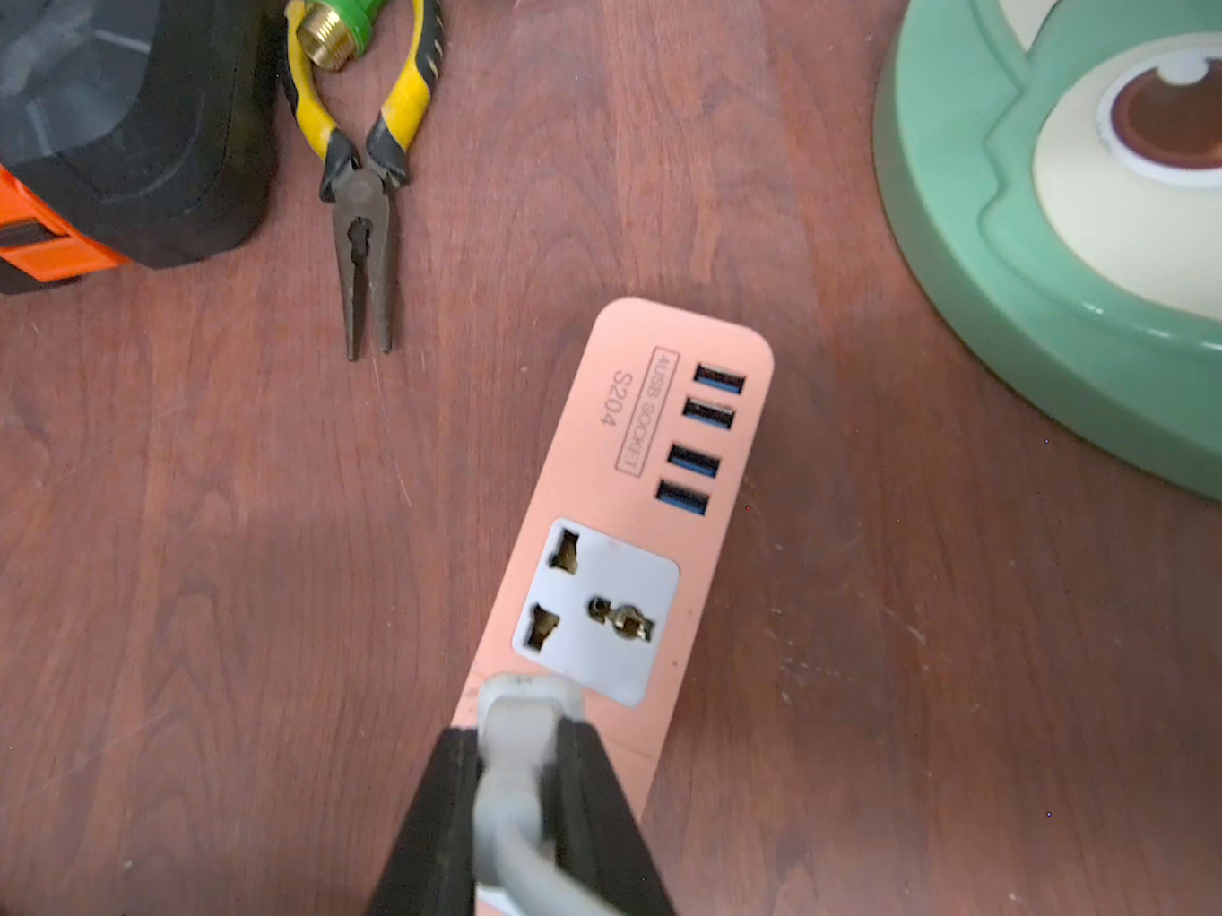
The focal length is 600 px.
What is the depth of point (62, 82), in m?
0.186
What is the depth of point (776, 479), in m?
0.183
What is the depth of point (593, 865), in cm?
6.6
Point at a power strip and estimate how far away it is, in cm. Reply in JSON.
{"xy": [612, 566], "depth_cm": 15.7}
